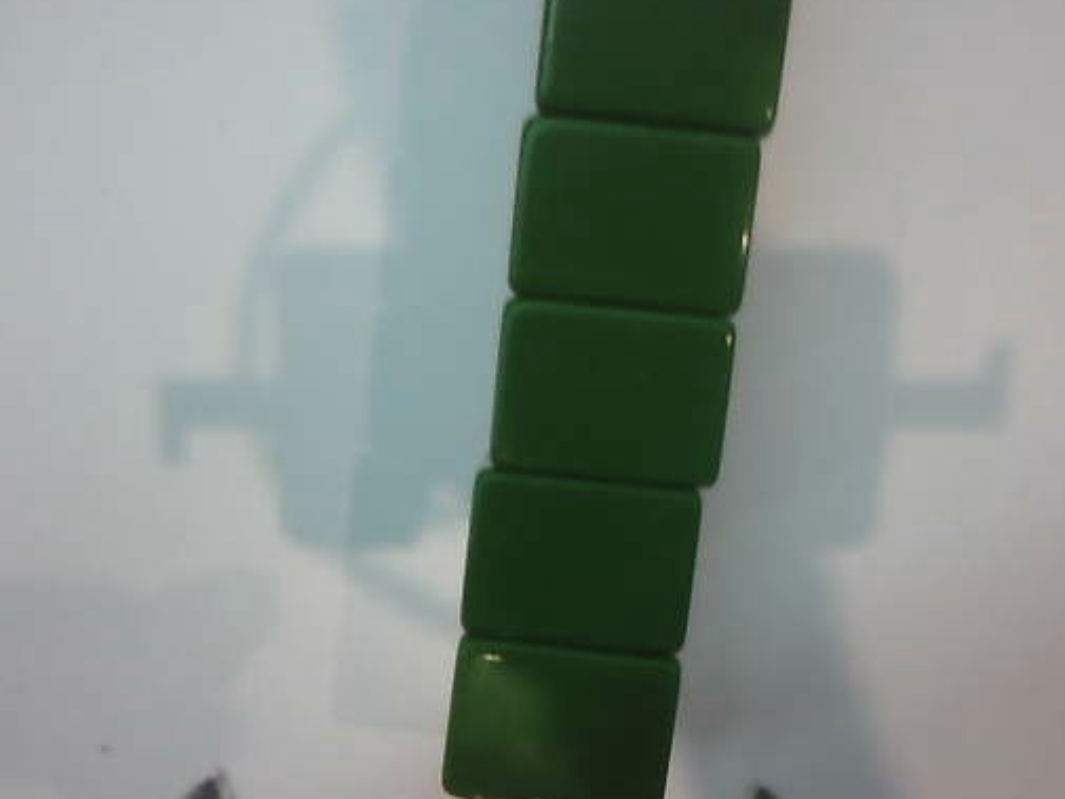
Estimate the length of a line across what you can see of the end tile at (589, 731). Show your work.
Physical span ≈ 4.3 cm
Opposite edges: (450, 716), (670, 740)
Span in pixels = √((670 − 450)² + (740 − 716)²) = 221 px
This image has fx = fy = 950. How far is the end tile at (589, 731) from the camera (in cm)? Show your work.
Depth = focal length × physical span ÷ span in pixels = 950 × 4.3 ÷ 221 = 18.5 cm
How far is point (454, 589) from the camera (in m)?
0.228
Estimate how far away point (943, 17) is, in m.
0.213
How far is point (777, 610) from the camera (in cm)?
23.0
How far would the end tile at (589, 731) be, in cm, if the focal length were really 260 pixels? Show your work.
Depth = focal length × physical span ÷ span in pixels = 260 × 4.3 ÷ 221 = 5.1 cm
